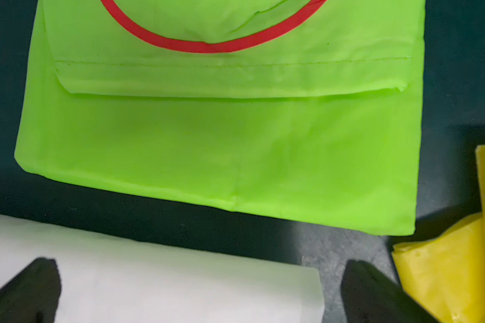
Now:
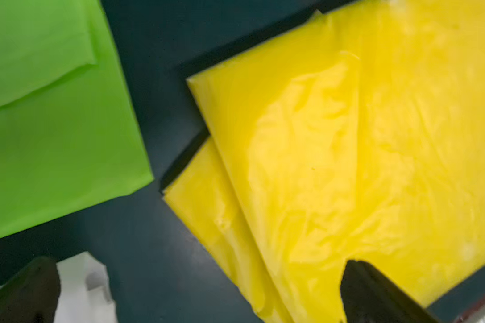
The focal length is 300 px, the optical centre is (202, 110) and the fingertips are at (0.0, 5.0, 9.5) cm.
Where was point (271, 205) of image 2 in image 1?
out of view
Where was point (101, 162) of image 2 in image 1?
[365, 190]
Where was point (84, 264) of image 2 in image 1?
[321, 284]
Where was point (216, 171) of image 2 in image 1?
[473, 257]
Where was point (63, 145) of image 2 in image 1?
[335, 156]
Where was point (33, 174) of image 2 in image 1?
[296, 171]
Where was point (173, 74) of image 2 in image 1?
[452, 132]
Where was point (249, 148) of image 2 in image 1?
out of view
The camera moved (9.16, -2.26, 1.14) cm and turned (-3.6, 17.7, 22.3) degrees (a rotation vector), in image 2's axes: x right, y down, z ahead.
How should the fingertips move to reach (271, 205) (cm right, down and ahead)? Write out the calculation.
Same point in image 1: out of view, so can't triangulate
Estimated depth ~ 17.4 cm
Right of the camera ~ 4.0 cm
Down from the camera ~ 5.2 cm
Offset = (right, down, depth) - fingertips = (4.0, 5.2, 17.4) - (0.0, 5.0, 9.5) = (4.0, 0.2, 7.9) cm
Is that point where the fingertips would close? no
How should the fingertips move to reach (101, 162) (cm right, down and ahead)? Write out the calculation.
Same point in image 1: (365, 190)
Lens distortion: small
Corrected for the turn = (365, 190) rotated by (3.6, -17.7, -22.3) degrees = (272, 120)
Shift in x = 272 - 101 = 171 px
Pixels from centre = 272 - 202 = 70 px
Depth = (focal length * move right - pixels from centre * move ahead) / shift = (300 * 9.16 - 70 * 1.14) / 171 = (2748 - 79.8) / 171 = 2668.2 / 171 = 15.6 cm
Right of the camera ~ -5.3 cm
Down from the camera ~ 2.5 cm
Offset = (right, down, depth) - fingertips = (-5.3, 2.5, 15.6) - (0.0, 5.0, 9.5) = (-5.3, -2.5, 6.1) cm
Is that point where the fingertips would close? no
